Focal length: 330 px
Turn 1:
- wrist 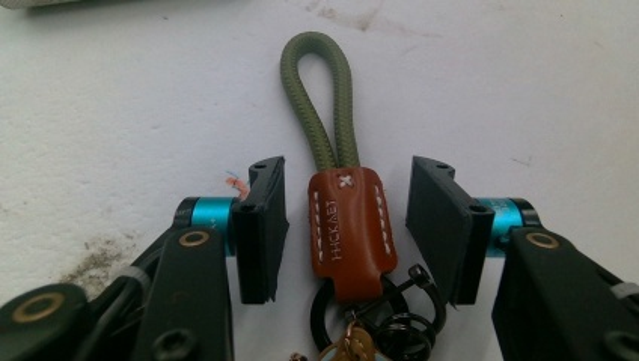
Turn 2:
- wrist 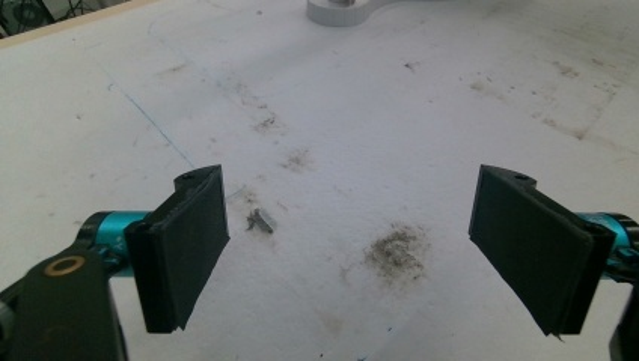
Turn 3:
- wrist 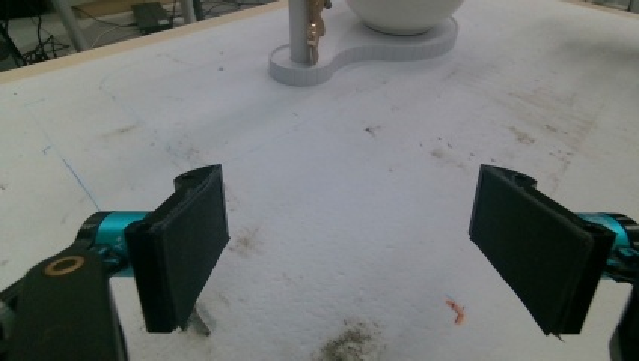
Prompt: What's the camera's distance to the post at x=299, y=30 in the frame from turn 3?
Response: 27.7 cm

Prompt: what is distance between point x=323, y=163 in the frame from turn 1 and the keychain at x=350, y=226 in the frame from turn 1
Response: 2.7 cm

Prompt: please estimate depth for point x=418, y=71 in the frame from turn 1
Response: 14.0 cm

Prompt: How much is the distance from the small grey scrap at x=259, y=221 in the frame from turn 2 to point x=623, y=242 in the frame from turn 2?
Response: 13.4 cm

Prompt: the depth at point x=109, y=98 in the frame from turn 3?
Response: 26.5 cm

